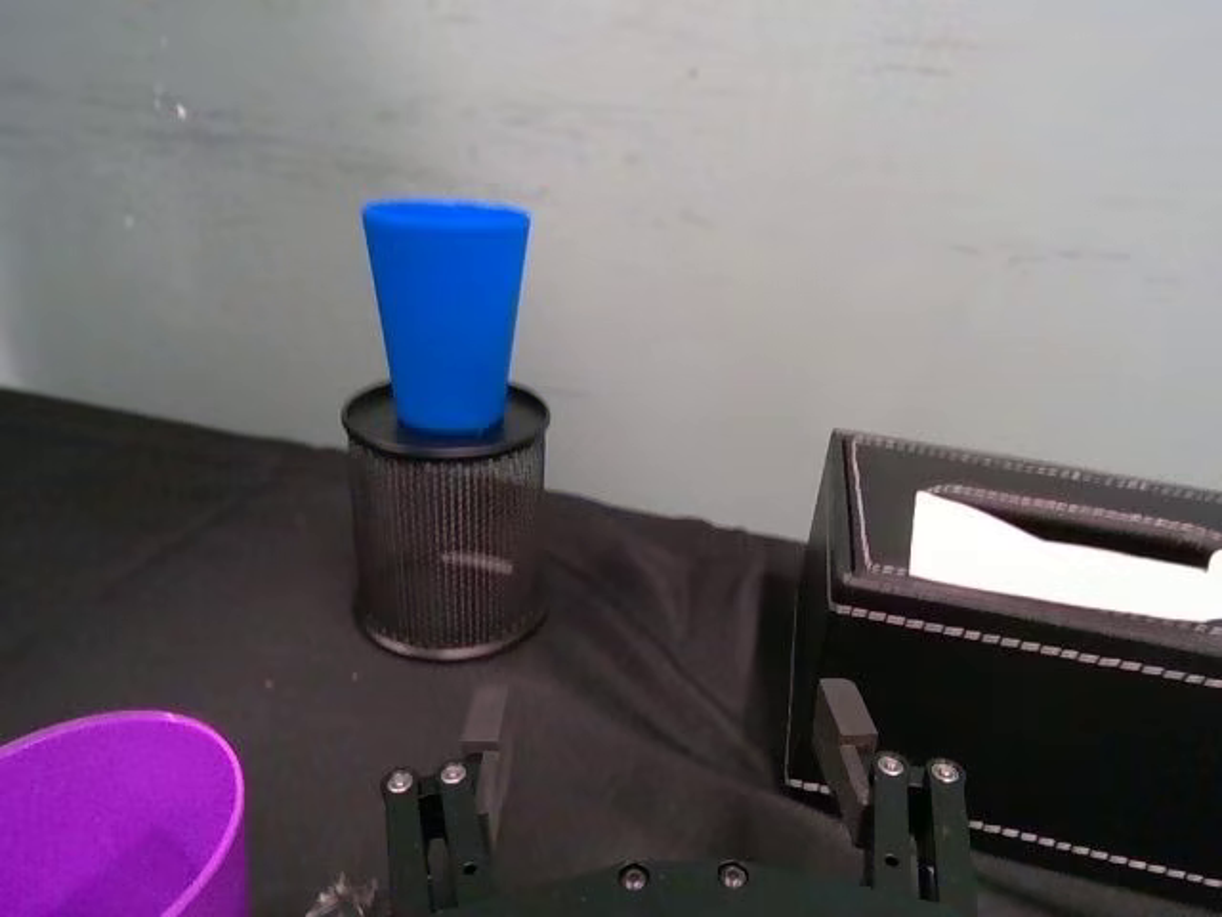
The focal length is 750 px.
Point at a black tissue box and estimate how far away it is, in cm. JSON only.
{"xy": [1079, 715], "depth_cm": 21.6}
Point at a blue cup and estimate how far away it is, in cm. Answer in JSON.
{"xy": [447, 262], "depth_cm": 26.0}
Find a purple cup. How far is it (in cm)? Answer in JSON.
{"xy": [121, 803], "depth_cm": 17.8}
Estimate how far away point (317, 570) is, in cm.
36.5
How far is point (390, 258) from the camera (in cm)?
26.4
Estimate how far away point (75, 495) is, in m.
0.410
